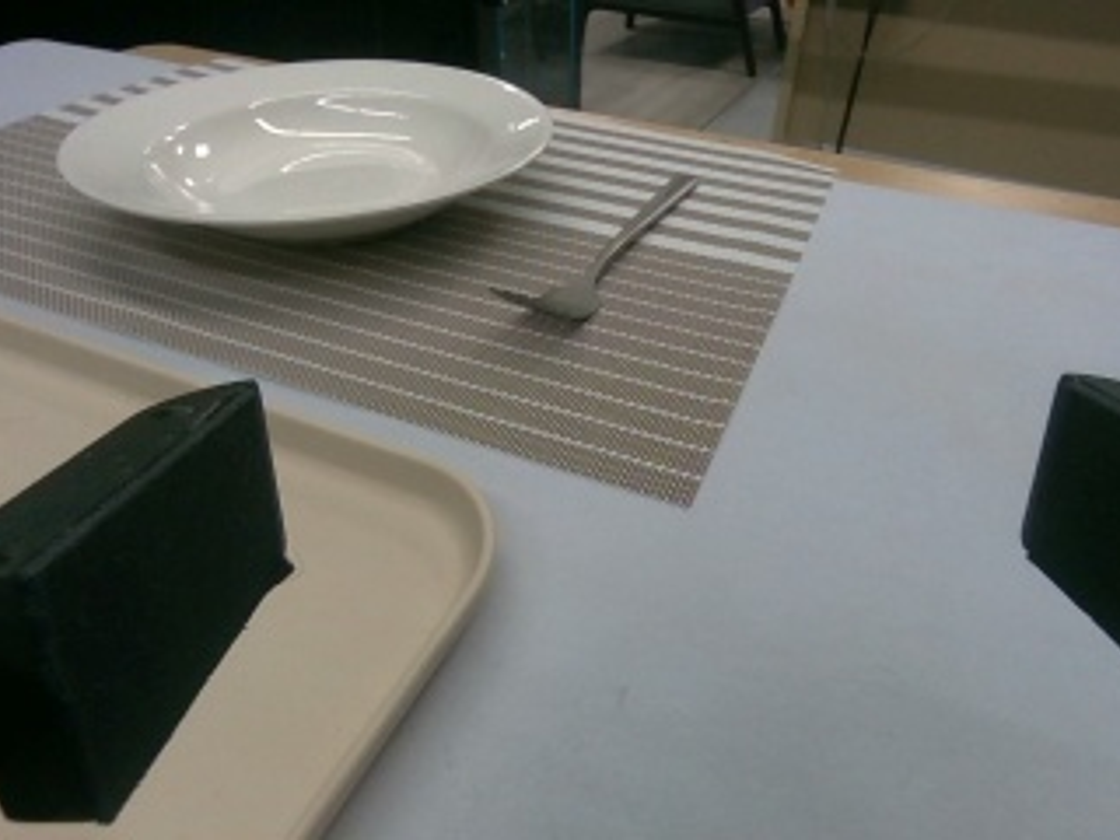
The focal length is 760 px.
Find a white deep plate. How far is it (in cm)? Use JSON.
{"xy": [313, 148], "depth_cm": 39.9}
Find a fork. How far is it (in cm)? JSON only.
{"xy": [568, 302], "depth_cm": 29.8}
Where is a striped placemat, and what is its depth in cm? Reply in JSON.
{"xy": [365, 323], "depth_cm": 28.6}
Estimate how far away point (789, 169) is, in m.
0.426
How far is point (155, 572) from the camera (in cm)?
6.5
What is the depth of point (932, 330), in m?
0.294
